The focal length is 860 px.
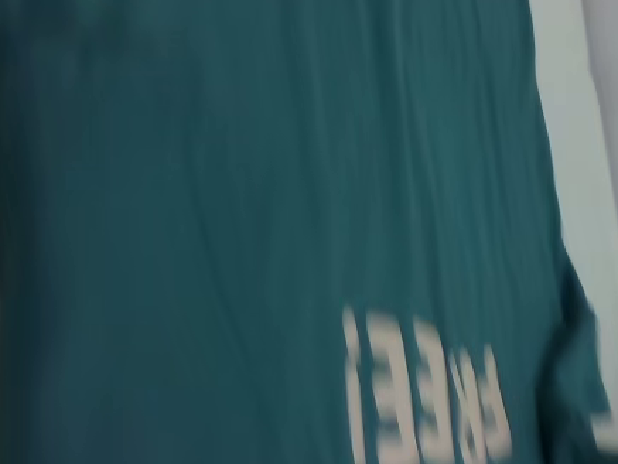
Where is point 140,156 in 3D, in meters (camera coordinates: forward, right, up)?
(0.222, -0.043, 0.019)

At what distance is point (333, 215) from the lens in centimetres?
31.2

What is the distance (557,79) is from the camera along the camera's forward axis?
737mm

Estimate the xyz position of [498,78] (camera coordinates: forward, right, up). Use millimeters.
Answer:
(554, 121, 98)

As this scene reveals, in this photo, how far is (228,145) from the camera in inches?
10.25

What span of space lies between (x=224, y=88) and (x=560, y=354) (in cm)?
35.3

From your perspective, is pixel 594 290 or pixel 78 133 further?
pixel 594 290

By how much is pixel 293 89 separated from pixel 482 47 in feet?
0.875

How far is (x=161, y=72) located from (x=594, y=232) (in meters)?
0.589

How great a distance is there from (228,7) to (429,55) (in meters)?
0.189

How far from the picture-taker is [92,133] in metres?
0.208

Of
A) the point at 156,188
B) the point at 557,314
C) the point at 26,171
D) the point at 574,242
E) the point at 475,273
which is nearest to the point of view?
the point at 26,171

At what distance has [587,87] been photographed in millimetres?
865

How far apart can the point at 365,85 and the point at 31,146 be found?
19.8 cm

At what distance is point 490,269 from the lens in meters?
0.467

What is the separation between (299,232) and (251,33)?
6.7 centimetres

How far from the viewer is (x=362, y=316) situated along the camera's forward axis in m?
0.317

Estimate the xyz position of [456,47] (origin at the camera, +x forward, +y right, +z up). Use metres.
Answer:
(0.489, 0.082, 0.103)

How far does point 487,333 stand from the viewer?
0.443m

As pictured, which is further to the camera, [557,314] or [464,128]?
[557,314]

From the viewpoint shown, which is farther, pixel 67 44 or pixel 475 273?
pixel 475 273

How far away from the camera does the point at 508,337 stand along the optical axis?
1.553ft

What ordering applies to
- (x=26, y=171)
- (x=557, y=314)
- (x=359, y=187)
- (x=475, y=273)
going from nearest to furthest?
(x=26, y=171), (x=359, y=187), (x=475, y=273), (x=557, y=314)
